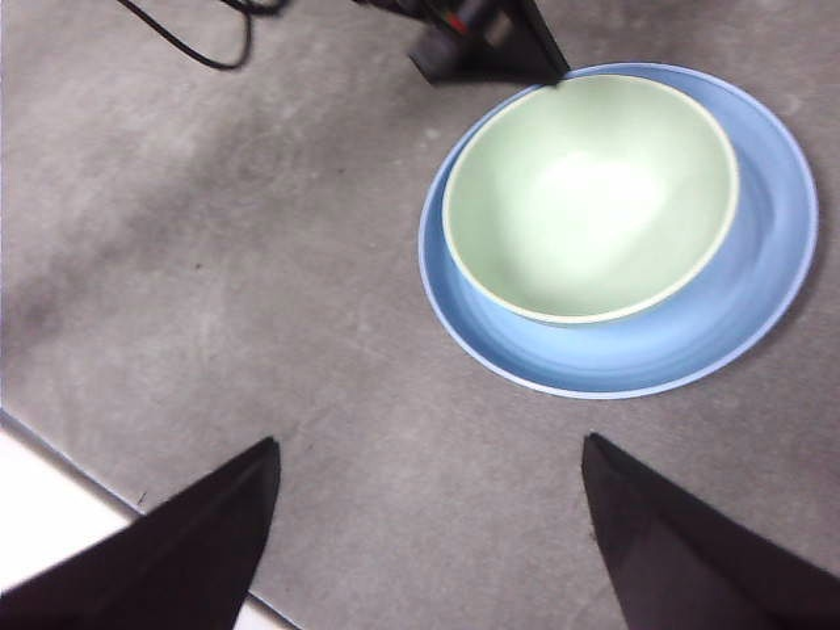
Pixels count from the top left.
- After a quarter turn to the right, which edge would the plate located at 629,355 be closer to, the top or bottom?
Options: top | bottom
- bottom
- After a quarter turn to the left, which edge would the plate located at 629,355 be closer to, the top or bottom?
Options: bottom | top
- top
